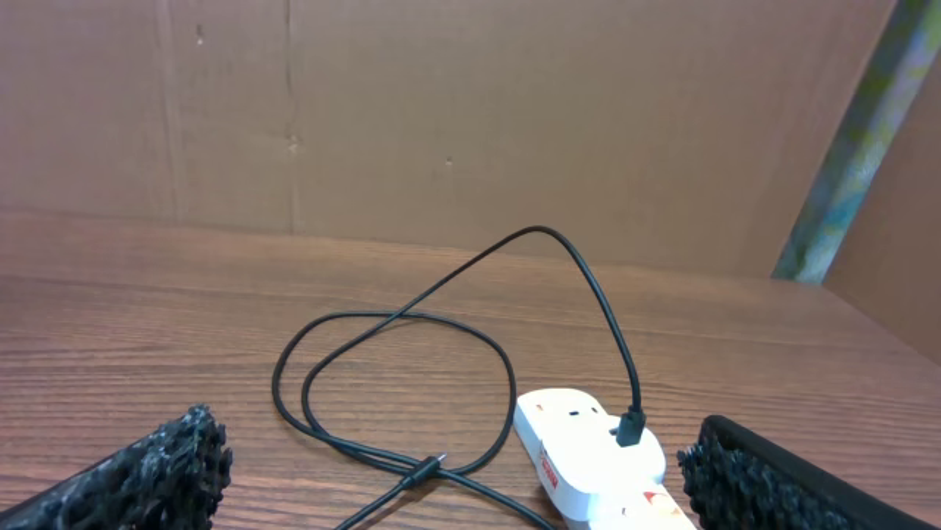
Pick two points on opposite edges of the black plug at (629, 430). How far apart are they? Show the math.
True span ≈ 2.2 cm
Edges: (625, 446), (636, 409)
Apparent span = √((636 − 625)² + (446 − 409)²) = 39 px
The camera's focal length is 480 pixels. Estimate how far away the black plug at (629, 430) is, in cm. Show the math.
Depth = focal length × true span ÷ apparent span = 480 × 2.2 ÷ 39 = 27.1 cm
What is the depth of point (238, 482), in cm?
28.5
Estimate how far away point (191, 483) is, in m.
0.08
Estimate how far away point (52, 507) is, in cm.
5.9
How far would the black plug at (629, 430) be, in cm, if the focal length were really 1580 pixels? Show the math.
Depth = focal length × true span ÷ apparent span = 1580 × 2.2 ÷ 39 = 89.1 cm
